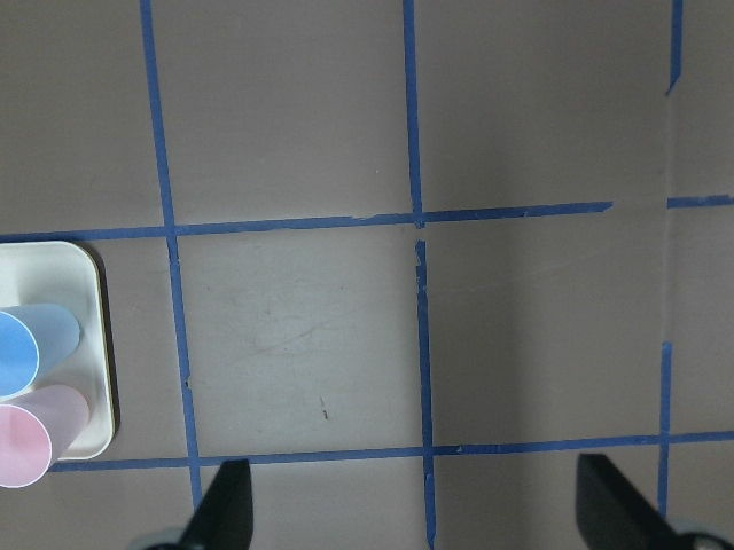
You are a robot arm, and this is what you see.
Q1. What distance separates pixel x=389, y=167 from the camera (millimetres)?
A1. 502 millimetres

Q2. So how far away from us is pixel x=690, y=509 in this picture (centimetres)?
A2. 55.0 centimetres

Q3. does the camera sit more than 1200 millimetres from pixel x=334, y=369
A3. no

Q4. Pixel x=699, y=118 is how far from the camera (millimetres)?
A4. 493 millimetres

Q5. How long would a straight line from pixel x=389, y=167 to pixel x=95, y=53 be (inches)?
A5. 11.4 inches

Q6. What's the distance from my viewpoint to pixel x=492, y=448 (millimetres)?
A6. 542 millimetres

